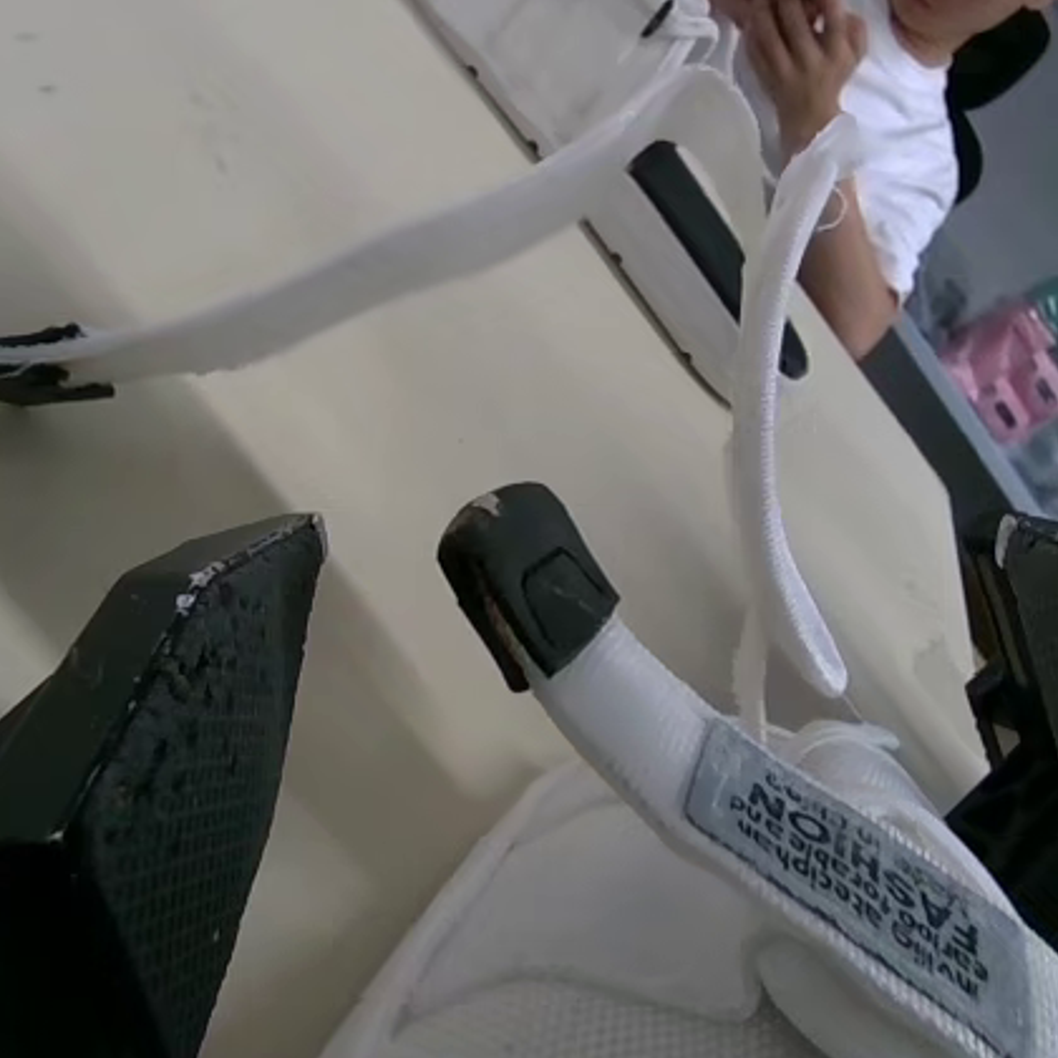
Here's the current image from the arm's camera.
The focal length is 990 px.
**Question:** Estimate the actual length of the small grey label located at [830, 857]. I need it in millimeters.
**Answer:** about 32 millimeters

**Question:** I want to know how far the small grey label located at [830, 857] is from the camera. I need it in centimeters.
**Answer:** about 7.7 centimeters

